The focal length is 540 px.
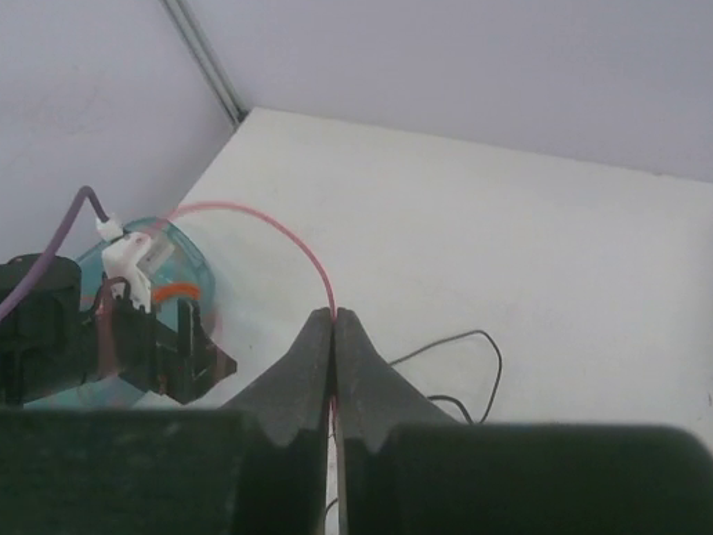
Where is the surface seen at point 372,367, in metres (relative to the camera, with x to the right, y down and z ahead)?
(0.003, 0.019, 0.102)

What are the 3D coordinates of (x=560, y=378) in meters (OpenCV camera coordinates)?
(0.226, 0.123, 0.608)

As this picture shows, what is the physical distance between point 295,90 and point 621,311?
631 millimetres

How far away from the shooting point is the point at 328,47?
0.82 metres

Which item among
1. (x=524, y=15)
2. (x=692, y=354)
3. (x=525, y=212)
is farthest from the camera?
(x=525, y=212)

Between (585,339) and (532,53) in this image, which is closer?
(585,339)

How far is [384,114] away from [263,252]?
0.30m

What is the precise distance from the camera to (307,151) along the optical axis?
0.93 meters

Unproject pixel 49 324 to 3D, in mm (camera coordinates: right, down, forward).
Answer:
(-238, 44, 405)

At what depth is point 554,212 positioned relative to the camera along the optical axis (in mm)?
731

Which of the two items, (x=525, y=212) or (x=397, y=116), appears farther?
(x=397, y=116)

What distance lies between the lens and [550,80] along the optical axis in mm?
687

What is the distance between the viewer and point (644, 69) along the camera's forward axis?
2.030ft

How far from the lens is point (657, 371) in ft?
1.92

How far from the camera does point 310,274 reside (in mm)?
777

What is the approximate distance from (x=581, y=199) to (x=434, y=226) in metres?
0.20

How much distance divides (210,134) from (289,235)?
352 mm

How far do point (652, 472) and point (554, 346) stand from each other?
2.091 feet

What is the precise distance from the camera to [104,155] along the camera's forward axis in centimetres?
85.9

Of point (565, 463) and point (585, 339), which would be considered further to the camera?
point (585, 339)

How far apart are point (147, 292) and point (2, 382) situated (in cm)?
13.7

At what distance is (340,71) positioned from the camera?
2.779ft

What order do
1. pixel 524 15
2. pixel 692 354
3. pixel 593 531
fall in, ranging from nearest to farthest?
1. pixel 593 531
2. pixel 692 354
3. pixel 524 15
